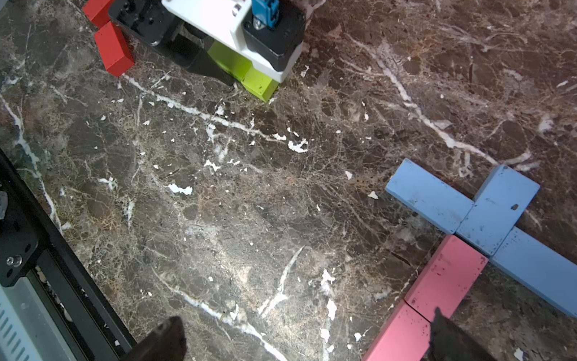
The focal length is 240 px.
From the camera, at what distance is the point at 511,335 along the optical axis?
0.165 metres

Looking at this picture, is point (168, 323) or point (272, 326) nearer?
point (168, 323)

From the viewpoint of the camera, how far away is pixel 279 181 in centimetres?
24.1

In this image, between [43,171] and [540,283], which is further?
[43,171]

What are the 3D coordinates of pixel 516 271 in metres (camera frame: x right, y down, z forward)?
(0.163, 0.061, 0.160)

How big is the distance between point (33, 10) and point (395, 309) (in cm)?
62.8

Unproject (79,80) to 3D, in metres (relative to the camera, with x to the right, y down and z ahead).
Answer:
(-0.281, -0.125, 0.354)

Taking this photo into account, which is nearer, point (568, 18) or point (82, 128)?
point (568, 18)

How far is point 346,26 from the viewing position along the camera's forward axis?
251 millimetres

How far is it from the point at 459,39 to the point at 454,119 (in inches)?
2.84

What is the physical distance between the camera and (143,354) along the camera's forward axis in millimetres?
75

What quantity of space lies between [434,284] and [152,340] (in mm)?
182

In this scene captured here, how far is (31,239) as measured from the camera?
12.26 inches

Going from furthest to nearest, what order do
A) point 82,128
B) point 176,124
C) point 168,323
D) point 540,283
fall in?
point 82,128 → point 176,124 → point 540,283 → point 168,323

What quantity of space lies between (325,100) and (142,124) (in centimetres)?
22.0

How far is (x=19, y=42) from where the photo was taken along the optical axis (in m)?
0.408

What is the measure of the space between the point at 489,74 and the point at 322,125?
0.150 metres

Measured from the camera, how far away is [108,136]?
1.047ft

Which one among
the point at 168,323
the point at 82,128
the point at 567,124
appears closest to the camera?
the point at 168,323

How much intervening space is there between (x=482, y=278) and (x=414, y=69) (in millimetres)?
177

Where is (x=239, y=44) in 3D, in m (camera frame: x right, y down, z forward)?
(-0.031, -0.082, 0.164)

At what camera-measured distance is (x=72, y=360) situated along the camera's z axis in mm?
271

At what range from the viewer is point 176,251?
0.260 m
